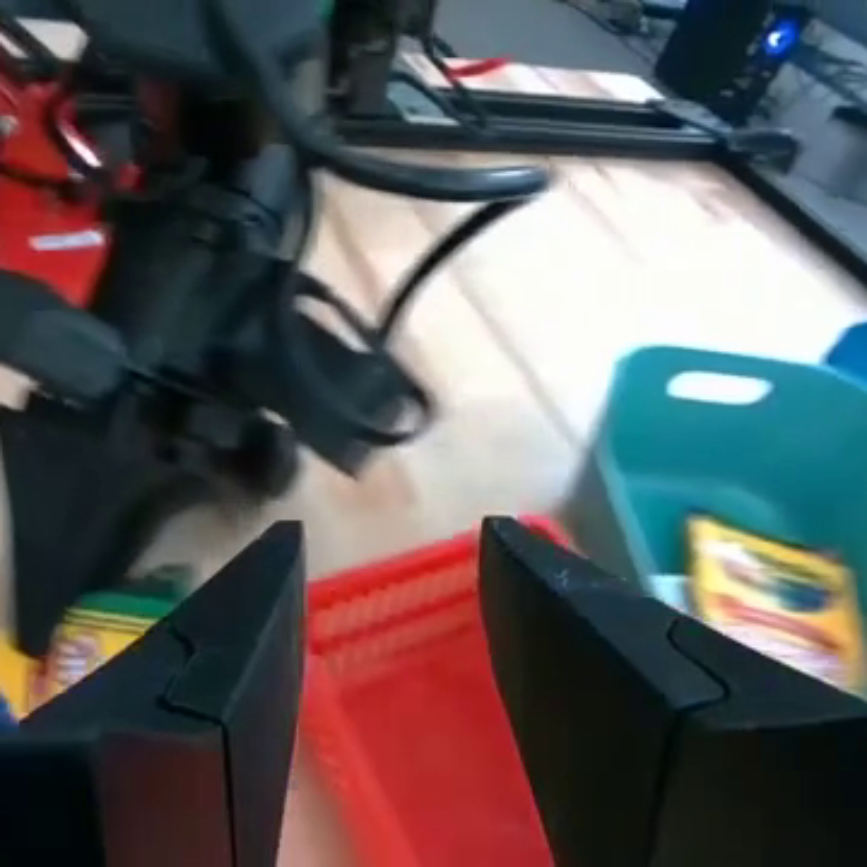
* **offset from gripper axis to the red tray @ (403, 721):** right: 0.6 inches, down: 5.6 inches
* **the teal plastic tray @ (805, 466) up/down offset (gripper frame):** down: 3.7 inches
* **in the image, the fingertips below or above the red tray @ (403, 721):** above
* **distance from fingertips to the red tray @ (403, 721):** 7.7 inches
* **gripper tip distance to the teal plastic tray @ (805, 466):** 13.7 inches
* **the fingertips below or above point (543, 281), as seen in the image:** below
